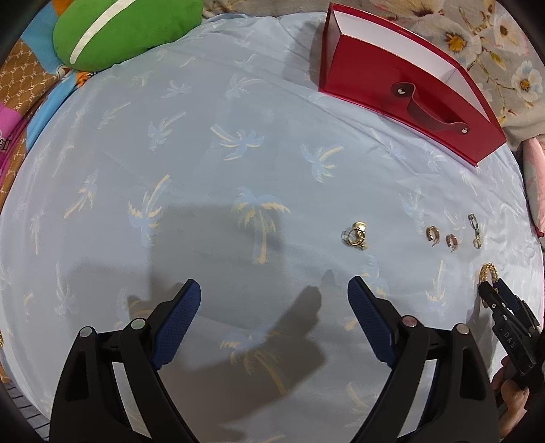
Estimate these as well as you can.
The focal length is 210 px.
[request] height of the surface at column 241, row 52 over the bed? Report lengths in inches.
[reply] 0.0 in.
